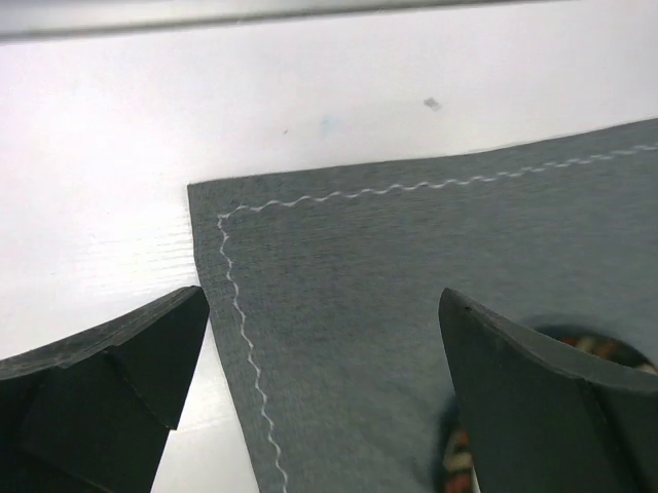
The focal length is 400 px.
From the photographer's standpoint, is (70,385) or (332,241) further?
(332,241)

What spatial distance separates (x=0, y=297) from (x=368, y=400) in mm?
265

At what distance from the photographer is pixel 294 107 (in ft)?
0.936

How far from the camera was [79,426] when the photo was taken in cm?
7.9

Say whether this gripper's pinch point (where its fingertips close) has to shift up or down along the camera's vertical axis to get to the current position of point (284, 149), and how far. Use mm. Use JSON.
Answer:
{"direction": "up", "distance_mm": 88}

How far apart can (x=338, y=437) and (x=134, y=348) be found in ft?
0.817

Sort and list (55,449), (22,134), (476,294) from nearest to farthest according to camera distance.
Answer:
(55,449) → (22,134) → (476,294)

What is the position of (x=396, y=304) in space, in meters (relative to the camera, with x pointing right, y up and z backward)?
(0.049, -0.042, -0.311)

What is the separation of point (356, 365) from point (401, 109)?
0.196 m

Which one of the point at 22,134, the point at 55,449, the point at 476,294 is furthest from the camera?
the point at 476,294

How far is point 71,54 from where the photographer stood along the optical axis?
10.11 inches

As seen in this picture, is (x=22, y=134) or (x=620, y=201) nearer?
(x=22, y=134)

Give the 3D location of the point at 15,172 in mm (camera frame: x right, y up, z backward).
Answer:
(-204, 51, -256)

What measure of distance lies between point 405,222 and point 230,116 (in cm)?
14.8

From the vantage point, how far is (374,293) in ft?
1.007

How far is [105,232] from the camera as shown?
0.269m

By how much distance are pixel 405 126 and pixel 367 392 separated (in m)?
0.206

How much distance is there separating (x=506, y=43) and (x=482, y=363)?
0.968 feet

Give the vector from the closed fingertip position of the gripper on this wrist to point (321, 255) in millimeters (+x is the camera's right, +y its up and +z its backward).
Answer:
(-4, 13, -147)

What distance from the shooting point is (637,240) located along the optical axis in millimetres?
347

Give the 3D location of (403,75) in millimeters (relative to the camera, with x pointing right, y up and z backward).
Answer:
(52, 130, -298)

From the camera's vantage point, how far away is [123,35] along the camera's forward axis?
26.2cm

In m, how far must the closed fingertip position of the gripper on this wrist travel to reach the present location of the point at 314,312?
0.153

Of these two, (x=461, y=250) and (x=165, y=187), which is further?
(x=461, y=250)

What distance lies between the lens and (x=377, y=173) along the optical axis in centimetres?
30.0

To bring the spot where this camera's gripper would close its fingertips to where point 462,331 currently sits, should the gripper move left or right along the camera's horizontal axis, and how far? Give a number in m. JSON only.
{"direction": "right", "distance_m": 0.044}

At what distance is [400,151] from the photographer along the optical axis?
0.990 ft
